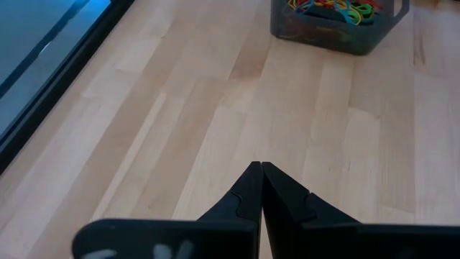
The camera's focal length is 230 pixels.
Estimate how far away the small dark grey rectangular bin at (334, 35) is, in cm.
34.5
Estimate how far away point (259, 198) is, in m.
0.07
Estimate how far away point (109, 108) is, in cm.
34.9
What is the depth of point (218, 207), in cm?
6.4
